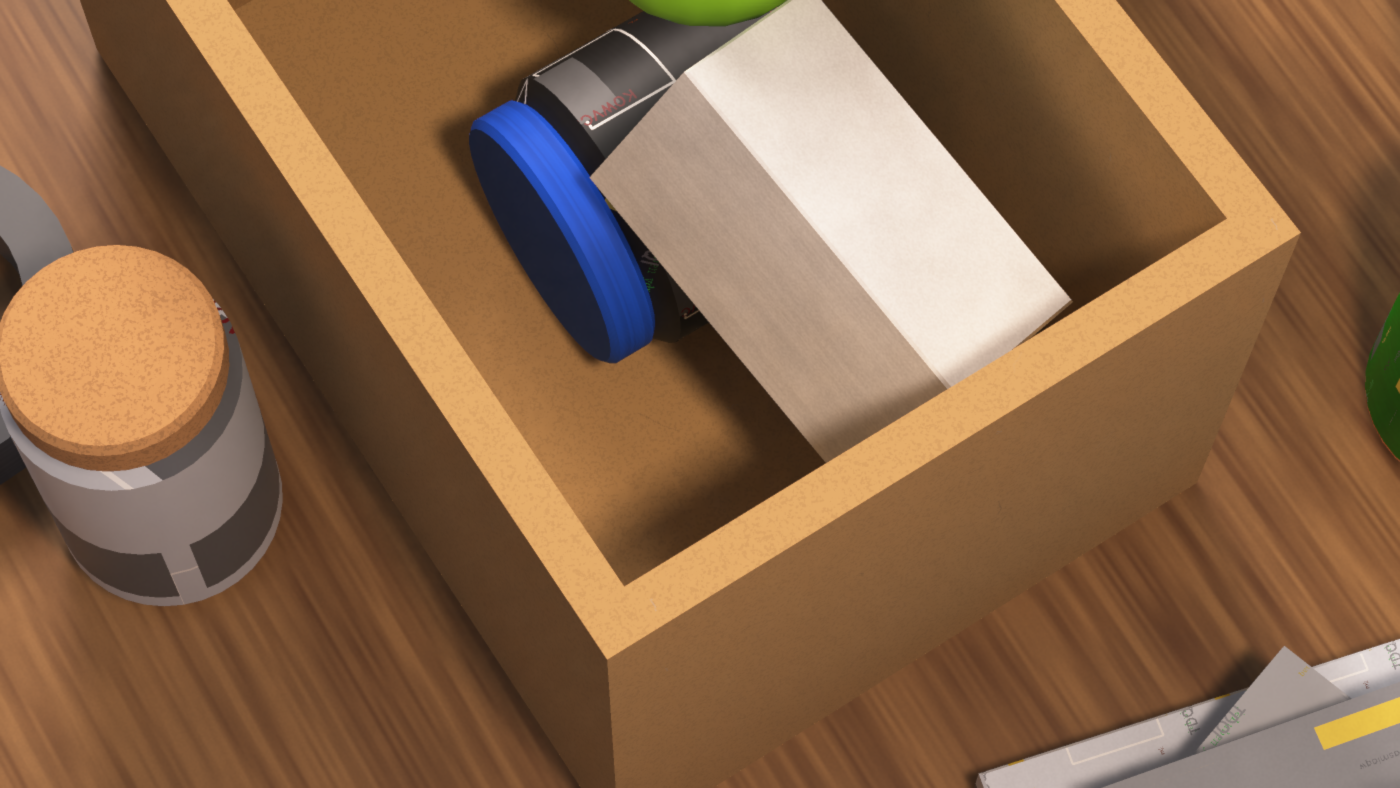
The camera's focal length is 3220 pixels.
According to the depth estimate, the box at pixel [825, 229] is eighty-one centimetres from the camera.
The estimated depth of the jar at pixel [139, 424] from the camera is eighty-two centimetres.
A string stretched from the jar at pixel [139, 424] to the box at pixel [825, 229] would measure eighteen centimetres.
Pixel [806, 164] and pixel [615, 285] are nine centimetres apart.
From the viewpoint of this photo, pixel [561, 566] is seventy-five centimetres away.
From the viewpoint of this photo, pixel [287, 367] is ninety-five centimetres away.
